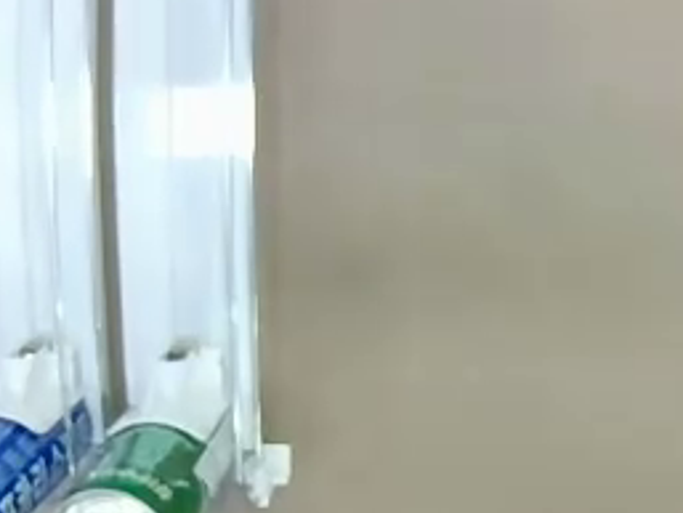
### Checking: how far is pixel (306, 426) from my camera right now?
Roughly 18.9in from the viewpoint.

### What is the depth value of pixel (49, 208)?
It's roughly 18.3in from the lens.

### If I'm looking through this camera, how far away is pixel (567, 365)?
18.2in from the camera.

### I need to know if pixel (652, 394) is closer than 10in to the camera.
No

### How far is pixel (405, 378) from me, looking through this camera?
Maybe 18.5in.

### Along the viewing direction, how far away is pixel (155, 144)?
Estimated at 17.8in.

